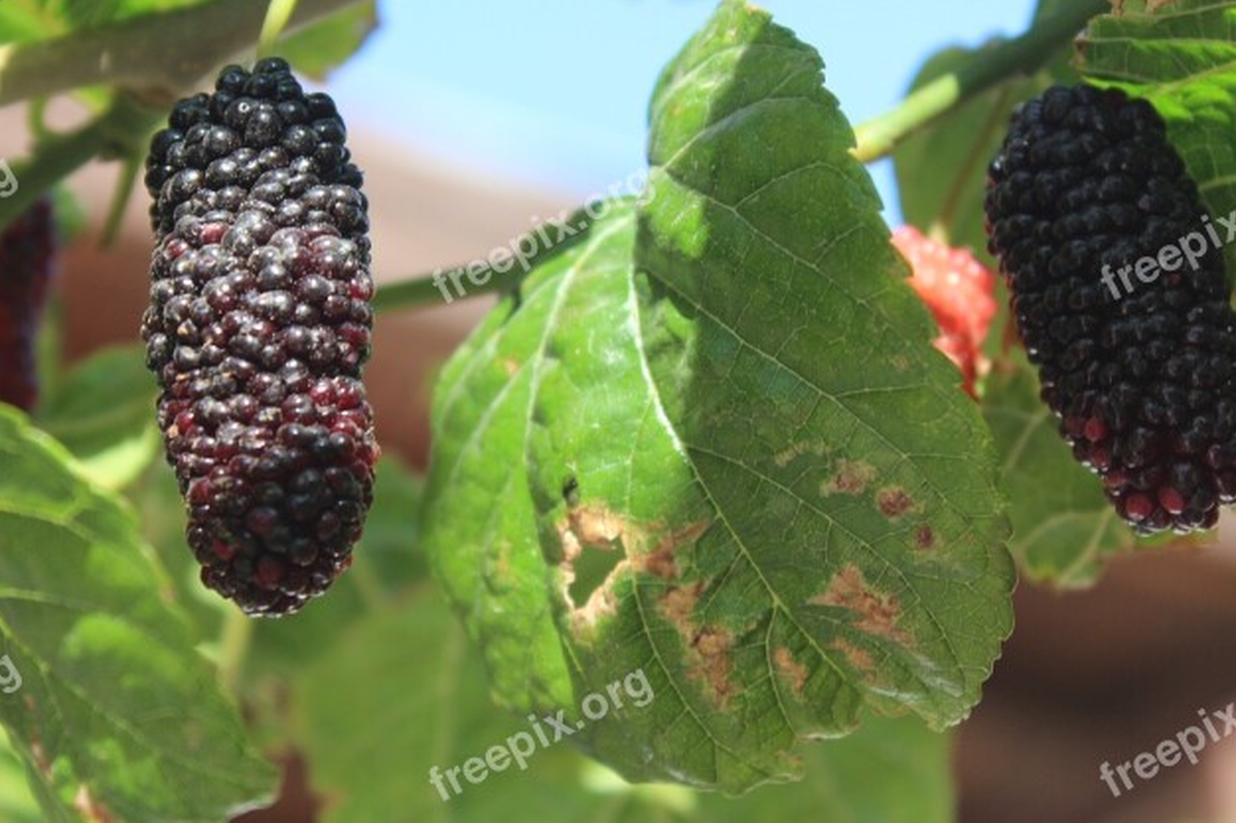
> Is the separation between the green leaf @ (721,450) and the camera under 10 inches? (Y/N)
Y
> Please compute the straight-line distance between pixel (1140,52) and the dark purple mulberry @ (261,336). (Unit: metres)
0.054 metres
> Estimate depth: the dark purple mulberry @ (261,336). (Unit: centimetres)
14.2 centimetres
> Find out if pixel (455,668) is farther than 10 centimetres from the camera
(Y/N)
Y
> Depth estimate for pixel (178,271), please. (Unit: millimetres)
145 millimetres
